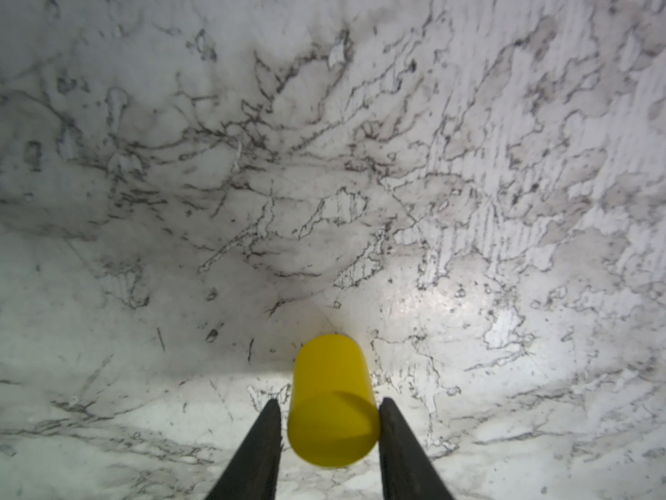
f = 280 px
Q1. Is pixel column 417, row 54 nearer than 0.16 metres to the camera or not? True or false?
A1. True.

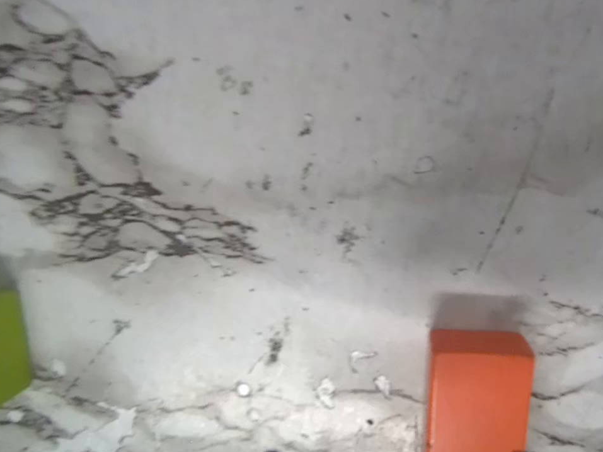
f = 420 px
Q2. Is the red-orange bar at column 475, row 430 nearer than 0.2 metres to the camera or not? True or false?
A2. True.

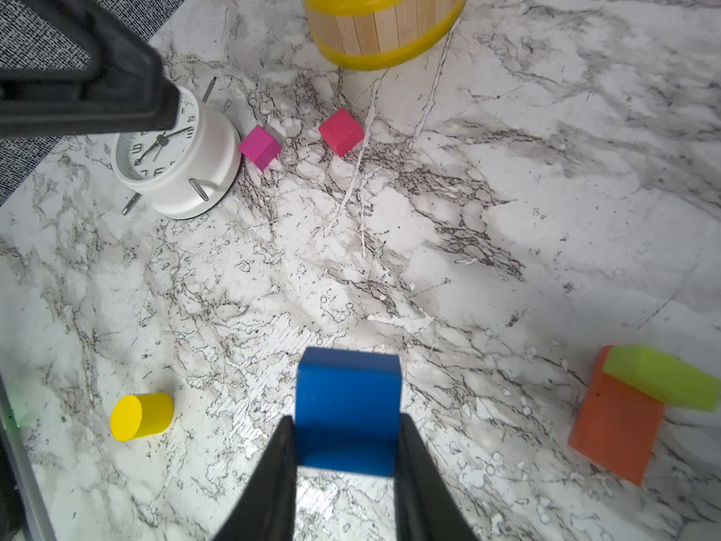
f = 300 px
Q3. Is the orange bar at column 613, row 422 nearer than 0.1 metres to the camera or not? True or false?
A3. False.

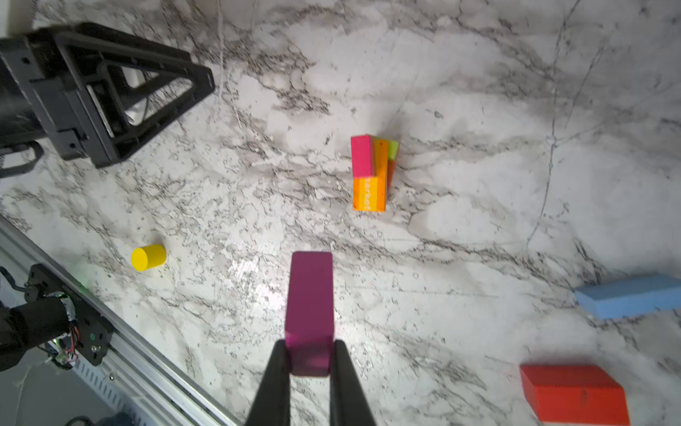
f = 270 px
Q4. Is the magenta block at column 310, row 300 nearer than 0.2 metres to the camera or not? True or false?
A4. True.

